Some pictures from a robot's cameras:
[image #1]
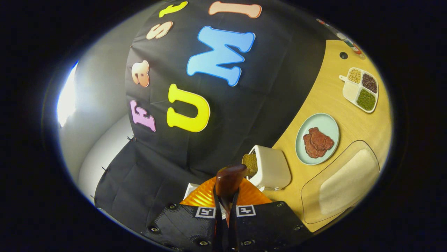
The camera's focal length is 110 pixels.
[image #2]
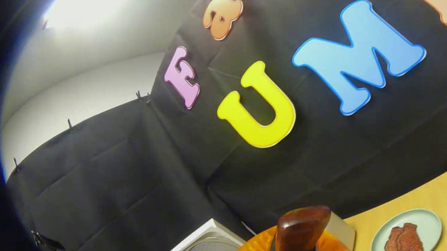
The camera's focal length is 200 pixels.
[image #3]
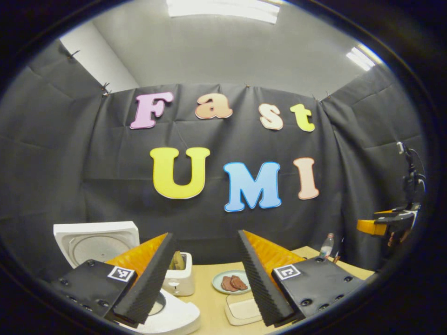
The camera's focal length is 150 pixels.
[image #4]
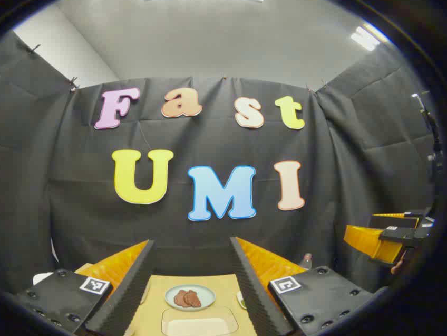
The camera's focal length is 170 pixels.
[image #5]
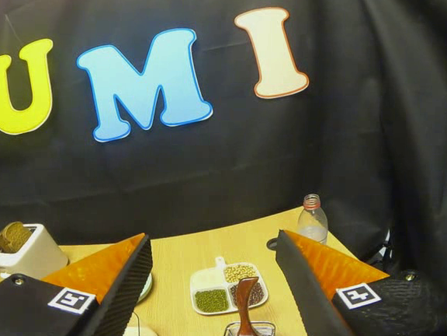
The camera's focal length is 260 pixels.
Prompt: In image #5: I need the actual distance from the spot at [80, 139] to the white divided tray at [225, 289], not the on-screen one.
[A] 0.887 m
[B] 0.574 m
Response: B

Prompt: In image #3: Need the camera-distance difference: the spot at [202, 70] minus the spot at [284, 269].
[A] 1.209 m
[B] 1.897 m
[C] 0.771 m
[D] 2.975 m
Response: B

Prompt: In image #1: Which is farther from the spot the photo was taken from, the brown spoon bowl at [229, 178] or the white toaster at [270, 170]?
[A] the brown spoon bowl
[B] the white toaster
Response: B

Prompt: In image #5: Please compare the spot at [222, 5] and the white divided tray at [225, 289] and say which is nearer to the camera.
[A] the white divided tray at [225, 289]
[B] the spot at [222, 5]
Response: A

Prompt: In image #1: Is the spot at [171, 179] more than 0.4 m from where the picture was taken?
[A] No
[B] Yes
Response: B

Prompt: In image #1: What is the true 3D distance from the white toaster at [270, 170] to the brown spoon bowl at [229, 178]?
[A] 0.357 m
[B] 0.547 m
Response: A

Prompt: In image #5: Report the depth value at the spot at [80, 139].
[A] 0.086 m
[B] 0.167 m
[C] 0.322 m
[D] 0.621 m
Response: D

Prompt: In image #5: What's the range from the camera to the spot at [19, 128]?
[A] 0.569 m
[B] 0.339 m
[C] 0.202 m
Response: A

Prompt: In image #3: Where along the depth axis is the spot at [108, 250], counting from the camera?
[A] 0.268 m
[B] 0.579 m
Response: A

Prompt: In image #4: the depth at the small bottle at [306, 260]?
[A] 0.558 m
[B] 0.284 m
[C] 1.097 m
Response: A

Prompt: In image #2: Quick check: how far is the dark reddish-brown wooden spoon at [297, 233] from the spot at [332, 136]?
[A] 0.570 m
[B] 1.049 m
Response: A

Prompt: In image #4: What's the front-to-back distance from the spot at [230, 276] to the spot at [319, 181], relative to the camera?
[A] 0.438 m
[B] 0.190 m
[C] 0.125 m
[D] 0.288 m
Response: C

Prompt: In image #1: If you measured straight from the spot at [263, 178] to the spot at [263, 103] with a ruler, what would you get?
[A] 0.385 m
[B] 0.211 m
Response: A

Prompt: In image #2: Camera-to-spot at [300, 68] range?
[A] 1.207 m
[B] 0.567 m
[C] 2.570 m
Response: B

